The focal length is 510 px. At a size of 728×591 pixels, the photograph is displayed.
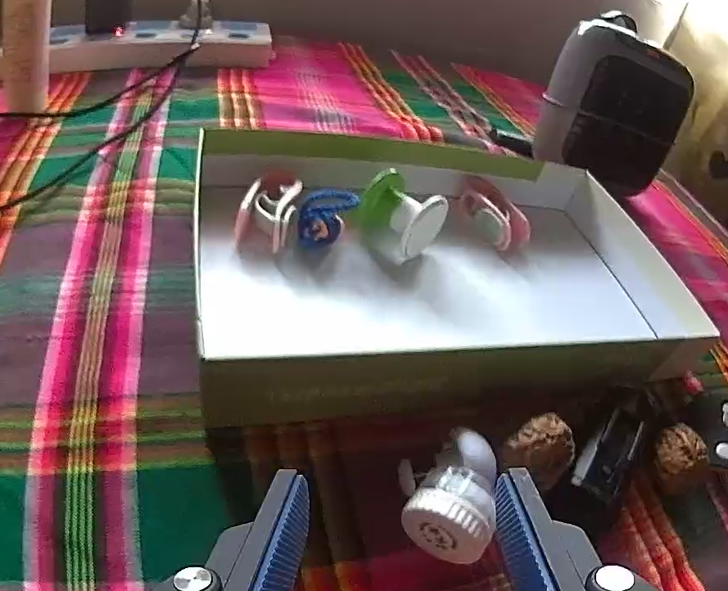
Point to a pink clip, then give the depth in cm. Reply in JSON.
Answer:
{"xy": [267, 211], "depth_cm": 23.2}

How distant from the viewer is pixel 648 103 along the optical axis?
0.319 m

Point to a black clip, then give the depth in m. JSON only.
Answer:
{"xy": [611, 453], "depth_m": 0.161}

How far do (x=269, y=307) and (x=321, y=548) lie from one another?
3.88 inches

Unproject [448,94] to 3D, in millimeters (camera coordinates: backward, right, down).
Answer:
(-465, 79, -199)

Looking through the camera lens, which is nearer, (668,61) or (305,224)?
(305,224)

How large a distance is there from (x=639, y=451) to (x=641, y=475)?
0.096 feet

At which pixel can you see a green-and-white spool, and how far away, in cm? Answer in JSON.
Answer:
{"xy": [406, 223], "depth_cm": 22.6}

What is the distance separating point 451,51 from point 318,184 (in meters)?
0.466

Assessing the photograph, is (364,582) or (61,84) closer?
(364,582)

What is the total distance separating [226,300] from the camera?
0.652ft

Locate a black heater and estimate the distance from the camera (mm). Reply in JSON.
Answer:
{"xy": [619, 105], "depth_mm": 320}

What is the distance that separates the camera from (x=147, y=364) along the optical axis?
17.0 centimetres

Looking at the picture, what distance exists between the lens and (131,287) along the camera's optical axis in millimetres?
195

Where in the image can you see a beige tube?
(29, 11)

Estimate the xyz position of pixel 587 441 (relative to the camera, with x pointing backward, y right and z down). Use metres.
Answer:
(-0.169, 0.083, 0.053)

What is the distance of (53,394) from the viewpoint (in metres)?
0.152

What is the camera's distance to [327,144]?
25.5 cm

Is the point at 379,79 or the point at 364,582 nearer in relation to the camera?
the point at 364,582

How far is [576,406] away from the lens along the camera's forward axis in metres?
0.201

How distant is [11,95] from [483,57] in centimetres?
57.8

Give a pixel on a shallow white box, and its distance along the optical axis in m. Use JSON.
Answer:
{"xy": [451, 354], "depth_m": 0.159}

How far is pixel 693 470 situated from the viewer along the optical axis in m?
0.164
